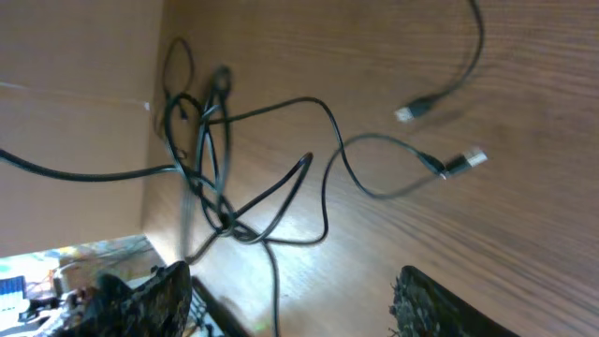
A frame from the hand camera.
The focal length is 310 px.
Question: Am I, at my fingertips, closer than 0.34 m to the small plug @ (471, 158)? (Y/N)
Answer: Y

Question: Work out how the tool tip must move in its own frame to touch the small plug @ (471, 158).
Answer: 0.161 m to the right, then 0.038 m down, then 0.189 m forward

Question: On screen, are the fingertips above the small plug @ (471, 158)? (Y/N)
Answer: N

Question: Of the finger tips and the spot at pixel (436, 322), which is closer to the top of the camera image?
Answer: the finger tips

